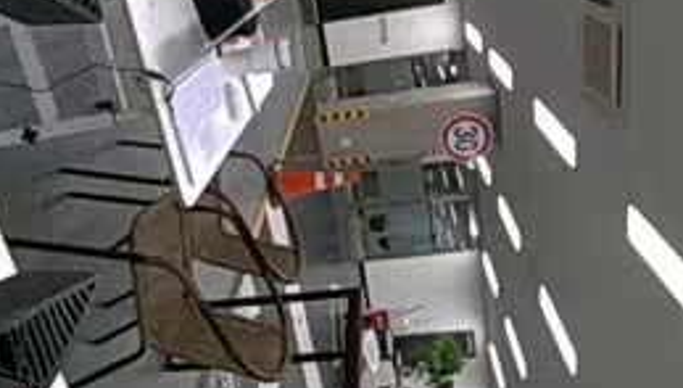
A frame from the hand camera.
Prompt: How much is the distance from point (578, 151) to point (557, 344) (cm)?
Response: About 288.5 cm apart.

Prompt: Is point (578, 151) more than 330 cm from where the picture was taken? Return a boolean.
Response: True

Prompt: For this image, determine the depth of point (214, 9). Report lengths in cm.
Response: The depth is 144.7 cm.

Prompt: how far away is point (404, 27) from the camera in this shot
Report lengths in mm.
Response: 9526 mm, roughly.

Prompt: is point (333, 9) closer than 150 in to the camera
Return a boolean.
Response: False

